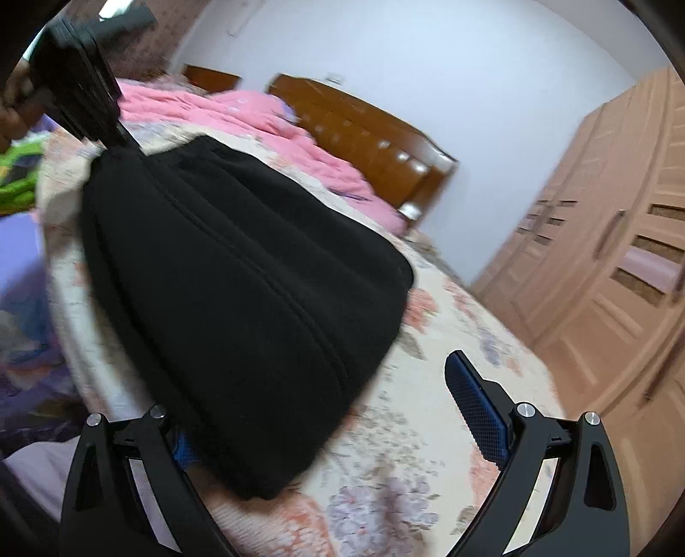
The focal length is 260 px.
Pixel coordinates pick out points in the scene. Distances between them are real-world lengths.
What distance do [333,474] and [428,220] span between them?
1.907 meters

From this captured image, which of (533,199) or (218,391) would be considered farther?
(533,199)

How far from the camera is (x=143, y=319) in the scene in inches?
3.62

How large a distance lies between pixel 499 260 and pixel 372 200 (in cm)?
91.4

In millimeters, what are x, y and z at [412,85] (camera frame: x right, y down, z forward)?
(516, -1532, 1575)

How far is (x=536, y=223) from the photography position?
1224 millimetres

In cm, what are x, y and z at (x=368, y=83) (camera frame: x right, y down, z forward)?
(18.3, -161.6, 168.6)

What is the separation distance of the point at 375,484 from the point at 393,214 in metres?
1.549

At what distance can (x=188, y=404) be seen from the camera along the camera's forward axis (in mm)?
85

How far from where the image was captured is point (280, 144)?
1106 mm

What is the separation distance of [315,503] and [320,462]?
0.028 m

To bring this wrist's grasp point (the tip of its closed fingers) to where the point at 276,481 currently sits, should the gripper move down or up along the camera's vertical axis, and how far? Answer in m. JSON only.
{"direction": "down", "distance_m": 0.053}

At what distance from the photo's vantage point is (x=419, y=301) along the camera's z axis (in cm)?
38.4

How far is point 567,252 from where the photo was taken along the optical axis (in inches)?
29.15

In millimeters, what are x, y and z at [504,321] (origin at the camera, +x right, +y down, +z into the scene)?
(664, 158, 961)

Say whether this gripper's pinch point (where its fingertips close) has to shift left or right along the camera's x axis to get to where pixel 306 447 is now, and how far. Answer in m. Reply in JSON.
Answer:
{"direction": "left", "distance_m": 0.020}

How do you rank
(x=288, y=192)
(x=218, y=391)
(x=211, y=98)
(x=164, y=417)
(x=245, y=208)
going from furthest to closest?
1. (x=211, y=98)
2. (x=288, y=192)
3. (x=245, y=208)
4. (x=218, y=391)
5. (x=164, y=417)

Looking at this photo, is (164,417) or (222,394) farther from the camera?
(222,394)

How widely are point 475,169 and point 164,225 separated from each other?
1.961 metres

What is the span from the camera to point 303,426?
0.112m

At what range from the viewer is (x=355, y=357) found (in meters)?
0.150

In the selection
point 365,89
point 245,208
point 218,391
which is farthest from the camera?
point 365,89

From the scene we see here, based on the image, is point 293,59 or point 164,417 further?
point 293,59

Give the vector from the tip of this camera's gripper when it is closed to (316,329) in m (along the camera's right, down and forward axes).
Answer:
(-0.016, -0.013, 0.008)

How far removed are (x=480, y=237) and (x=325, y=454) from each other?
1913 millimetres

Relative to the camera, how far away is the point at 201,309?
105mm

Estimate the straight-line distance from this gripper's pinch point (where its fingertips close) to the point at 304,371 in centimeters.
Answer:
2.3
